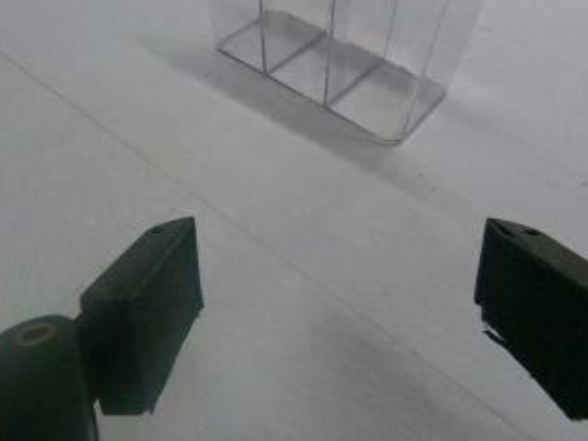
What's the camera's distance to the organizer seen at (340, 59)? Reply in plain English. Somewhere near 22.7 cm.
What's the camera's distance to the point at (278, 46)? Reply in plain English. Somewhere near 23.2 cm.
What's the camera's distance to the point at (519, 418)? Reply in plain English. Somewhere near 12.9 cm.
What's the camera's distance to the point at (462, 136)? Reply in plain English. Somewhere near 20.1 cm.
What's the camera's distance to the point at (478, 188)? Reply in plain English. Somewhere near 18.3 cm.
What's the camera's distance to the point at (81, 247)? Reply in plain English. Somewhere near 16.5 cm.
